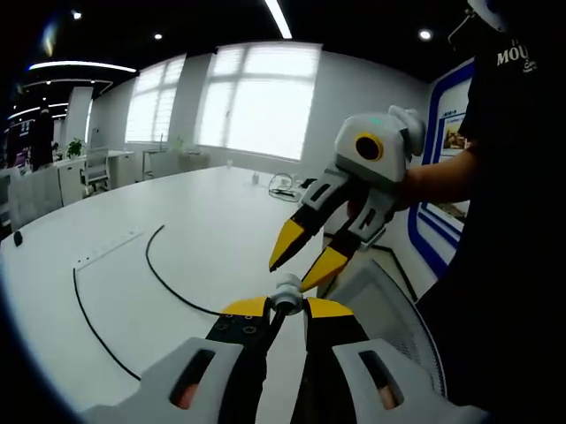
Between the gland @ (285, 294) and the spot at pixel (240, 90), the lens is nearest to the gland @ (285, 294).
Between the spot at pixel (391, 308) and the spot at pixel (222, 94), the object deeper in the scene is the spot at pixel (222, 94).
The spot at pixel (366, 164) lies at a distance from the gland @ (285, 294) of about fourteen centimetres.
